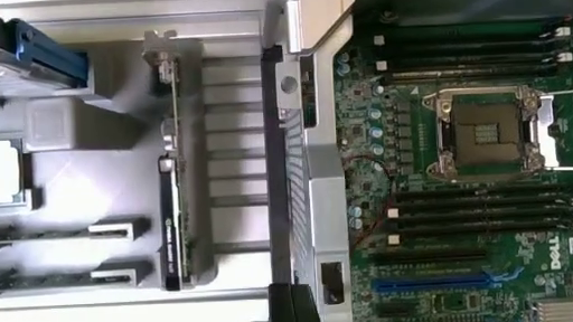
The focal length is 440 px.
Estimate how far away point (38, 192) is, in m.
0.369
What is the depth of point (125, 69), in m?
0.376
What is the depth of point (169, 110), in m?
0.372
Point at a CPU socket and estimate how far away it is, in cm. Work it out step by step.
Pixel: (487, 133)
Edge pixels: (436, 137), (536, 129)
Apparent size = sqrt((536 - 436)^2 + (137 - 129)^2) = 100 px
Physical size: about 8.3 cm
Depth = focal length * physical size / apparent size = 440 * 8.3 / 100 = 36.5 cm
